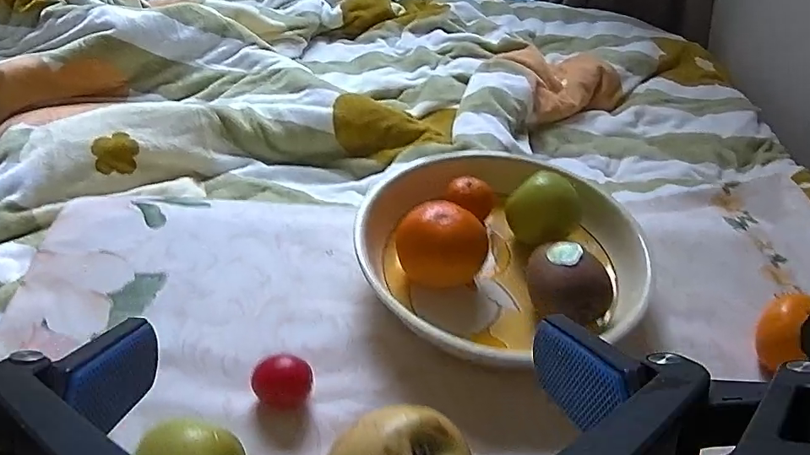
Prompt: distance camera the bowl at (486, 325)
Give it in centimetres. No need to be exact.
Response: 36 centimetres

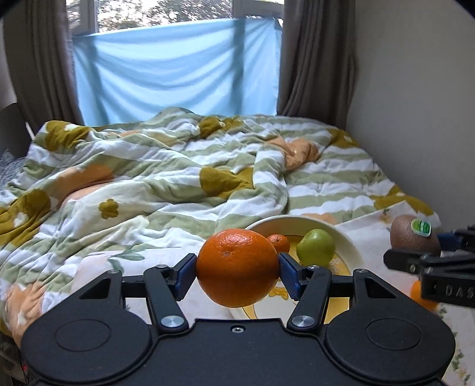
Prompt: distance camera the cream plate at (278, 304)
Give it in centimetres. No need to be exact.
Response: 24 centimetres

